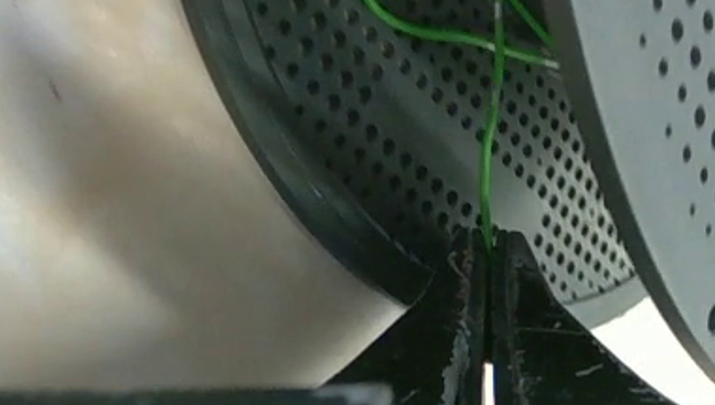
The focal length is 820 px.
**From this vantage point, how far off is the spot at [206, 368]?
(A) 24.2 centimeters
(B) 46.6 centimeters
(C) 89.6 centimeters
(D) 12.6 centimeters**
D

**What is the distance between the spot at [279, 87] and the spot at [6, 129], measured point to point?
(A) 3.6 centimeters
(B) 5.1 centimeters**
A

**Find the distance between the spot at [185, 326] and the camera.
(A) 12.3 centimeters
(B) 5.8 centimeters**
A

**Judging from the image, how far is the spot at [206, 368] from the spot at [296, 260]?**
2.1 centimeters.

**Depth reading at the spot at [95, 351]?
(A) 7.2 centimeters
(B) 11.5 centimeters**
B

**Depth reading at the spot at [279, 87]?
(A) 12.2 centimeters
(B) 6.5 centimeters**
A

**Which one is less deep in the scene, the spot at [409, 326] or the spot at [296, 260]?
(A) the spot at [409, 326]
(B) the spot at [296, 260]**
A

